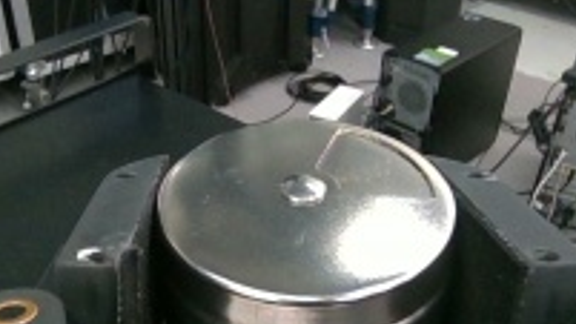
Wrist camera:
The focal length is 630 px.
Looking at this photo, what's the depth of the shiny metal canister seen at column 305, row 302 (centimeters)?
Around 6.7 centimeters
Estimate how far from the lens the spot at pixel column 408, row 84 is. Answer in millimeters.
Around 1513 millimeters
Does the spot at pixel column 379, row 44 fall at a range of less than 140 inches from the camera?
Yes
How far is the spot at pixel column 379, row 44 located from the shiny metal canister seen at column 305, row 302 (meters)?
Around 2.422 meters
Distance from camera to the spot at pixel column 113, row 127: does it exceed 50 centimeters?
No
